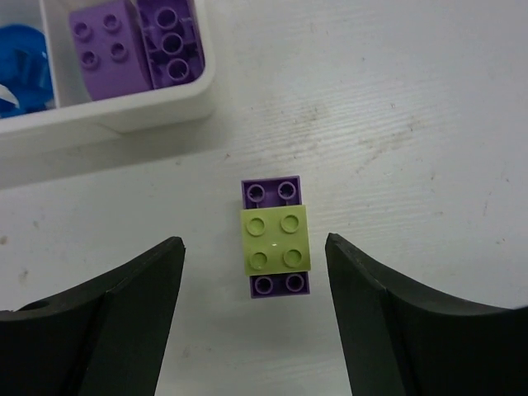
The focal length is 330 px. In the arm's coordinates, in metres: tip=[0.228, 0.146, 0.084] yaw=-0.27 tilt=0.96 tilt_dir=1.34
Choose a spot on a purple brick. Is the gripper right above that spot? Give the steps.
Purple brick: pixel (294, 284)
Where the gripper would land: (255, 242)
Error right in the picture ≈ 0.019 m
Error up in the picture ≈ -0.023 m
Picture right, in the arm's axes = (cos(yaw), sin(yaw)) = (cos(-0.27), sin(-0.27)) = (0.964, -0.267)
Picture up, in the arm's axes = (-sin(yaw), cos(yaw)) = (0.267, 0.964)
Move = error right × picture right + error up × picture up = 0.019 × (0.964, -0.267) + (-0.023) × (0.267, 0.964) = (0.012, -0.027) m
New position = tip + move = (0.228, 0.146) + (0.012, -0.027) = (0.240, 0.119) m
Length of the move = √(0.012² + (-0.027)²) = 0.030 m
Lined up (within 0.02 m)? 0.030 ≥ 0.02, so no
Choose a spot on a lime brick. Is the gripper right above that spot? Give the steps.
Lime brick: pixel (274, 231)
Where the gripper would land: (255, 242)
Error right in the picture ≈ 0.009 m
Error up in the picture ≈ 0.005 m
Picture right, in the arm's axes = (cos(yaw), sin(yaw)) = (cos(-0.27), sin(-0.27)) = (0.964, -0.267)
Picture up, in the arm's axes = (-sin(yaw), cos(yaw)) = (0.267, 0.964)
Move = error right × picture right + error up × picture up = 0.009 × (0.964, -0.267) + 0.005 × (0.267, 0.964) = (0.010, 0.002) m
New position = tip + move = (0.228, 0.146) + (0.010, 0.002) = (0.238, 0.148) m
Length of the move = √(0.010² + 0.002²) = 0.010 m
Lined up (within 0.02 m)? 0.010 < 0.02, so yes
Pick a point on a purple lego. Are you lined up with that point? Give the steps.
Purple lego: pixel (105, 29)
Where the gripper would land: (255, 242)
Error right in the picture ≈ -0.078 m
Error up in the picture ≈ 0.111 m
Picture right, in the arm's axes = (cos(yaw), sin(yaw)) = (cos(-0.27), sin(-0.27)) = (0.964, -0.267)
Picture up, in the arm's axes = (-sin(yaw), cos(yaw)) = (0.267, 0.964)
Move = error right × picture right + error up × picture up = -0.078 × (0.964, -0.267) + 0.111 × (0.267, 0.964) = (-0.046, 0.128) m
New position = tip + move = (0.228, 0.146) + (-0.046, 0.128) = (0.182, 0.274) m
Length of the move = √((-0.046)² + 0.128²) = 0.136 m
Lined up (within 0.02 m)? 0.136 ≥ 0.02, so no
